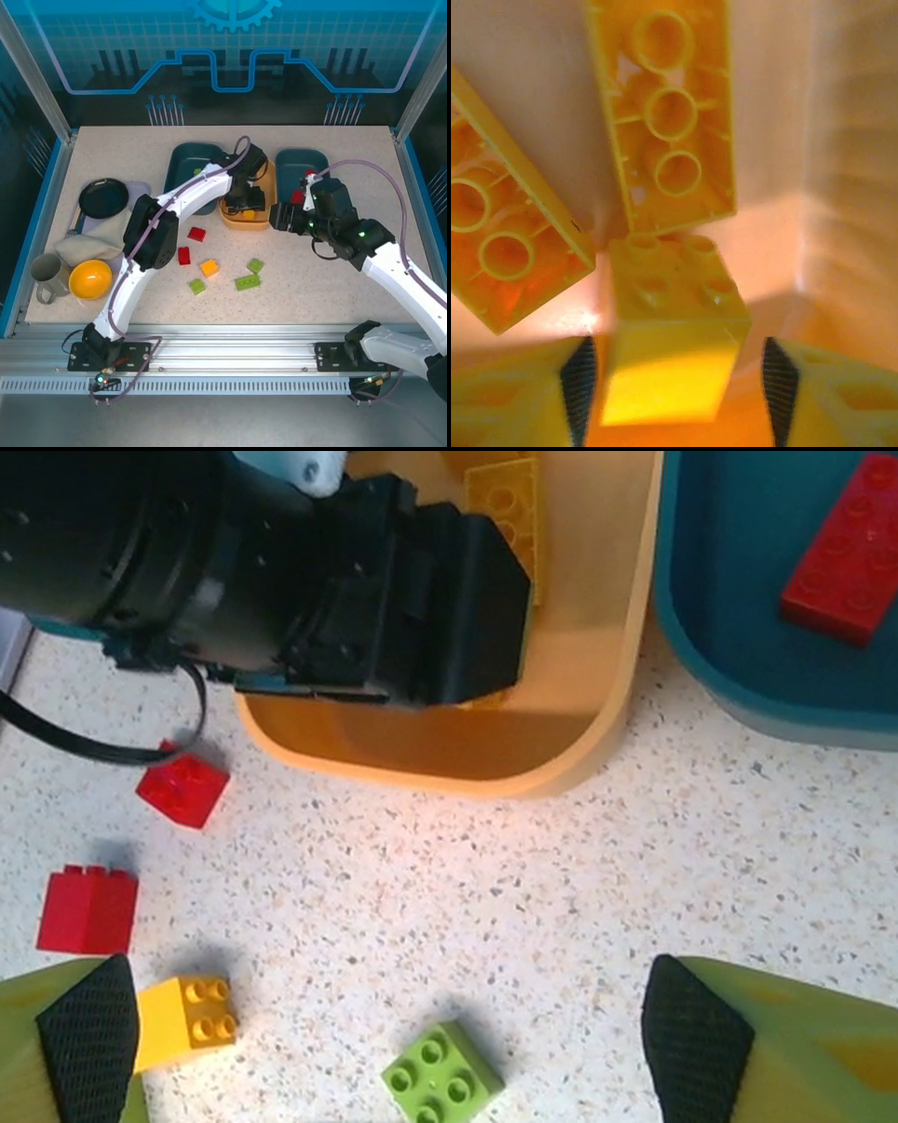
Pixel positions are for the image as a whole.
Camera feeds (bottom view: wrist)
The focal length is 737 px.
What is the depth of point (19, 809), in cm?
44.2
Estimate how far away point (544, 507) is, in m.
0.33
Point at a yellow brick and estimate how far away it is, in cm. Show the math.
Location: (193, 1015)
Edges: (170, 980), (189, 1060)
Apparent size = sqrt((189 - 170)^2 + (1060 - 980)^2) = 82 px
Actual size ≈ 3.4 cm
Depth = focal length * actual size / apparent size = 737 * 3.4 / 82 = 30.6 cm
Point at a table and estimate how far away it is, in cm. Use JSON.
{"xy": [526, 884], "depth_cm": 29.6}
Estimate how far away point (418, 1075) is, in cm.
27.4
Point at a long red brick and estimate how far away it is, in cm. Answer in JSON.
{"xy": [868, 538], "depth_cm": 25.5}
